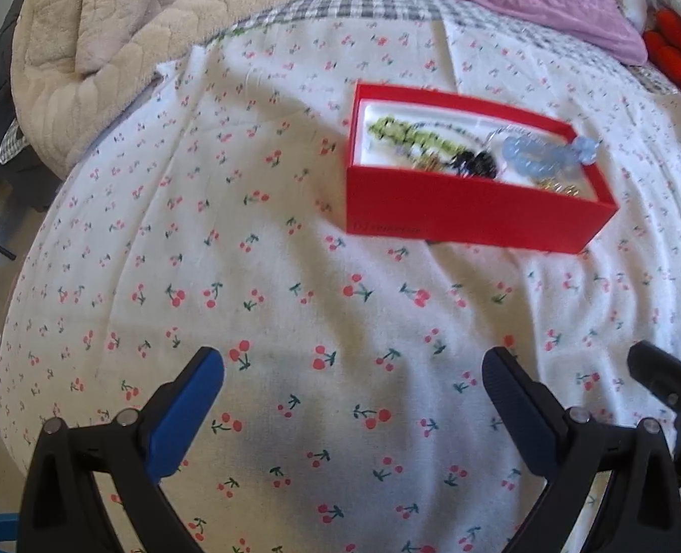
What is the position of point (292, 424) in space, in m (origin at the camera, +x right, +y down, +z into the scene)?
(-0.026, 0.077, 0.148)

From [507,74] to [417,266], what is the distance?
0.937ft

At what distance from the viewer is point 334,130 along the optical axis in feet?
0.73

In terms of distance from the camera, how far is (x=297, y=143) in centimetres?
22.8

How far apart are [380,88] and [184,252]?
0.592ft

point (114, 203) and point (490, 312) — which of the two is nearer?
point (490, 312)

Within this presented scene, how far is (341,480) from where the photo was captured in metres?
0.13

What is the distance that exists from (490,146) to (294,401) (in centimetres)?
20.4

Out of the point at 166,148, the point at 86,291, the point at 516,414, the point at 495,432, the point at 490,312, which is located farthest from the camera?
the point at 166,148

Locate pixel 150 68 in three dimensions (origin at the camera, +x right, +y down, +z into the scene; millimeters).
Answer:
(-277, -292, 304)

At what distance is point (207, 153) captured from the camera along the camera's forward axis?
24.3 cm

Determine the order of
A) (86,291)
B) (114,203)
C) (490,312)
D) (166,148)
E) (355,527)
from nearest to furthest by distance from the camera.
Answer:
(355,527)
(490,312)
(86,291)
(114,203)
(166,148)

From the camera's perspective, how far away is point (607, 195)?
145 millimetres

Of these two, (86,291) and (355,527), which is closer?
(355,527)

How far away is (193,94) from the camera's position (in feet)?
1.02

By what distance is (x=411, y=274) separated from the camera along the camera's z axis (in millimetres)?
180

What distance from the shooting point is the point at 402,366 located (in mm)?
158

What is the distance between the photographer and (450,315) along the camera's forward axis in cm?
16.9

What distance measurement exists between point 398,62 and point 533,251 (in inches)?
9.77

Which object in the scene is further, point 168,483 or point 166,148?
point 166,148

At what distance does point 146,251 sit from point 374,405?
20.0 cm

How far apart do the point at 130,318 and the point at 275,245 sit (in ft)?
0.40

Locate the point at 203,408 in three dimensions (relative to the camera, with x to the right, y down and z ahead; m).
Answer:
(-0.046, 0.044, 0.090)
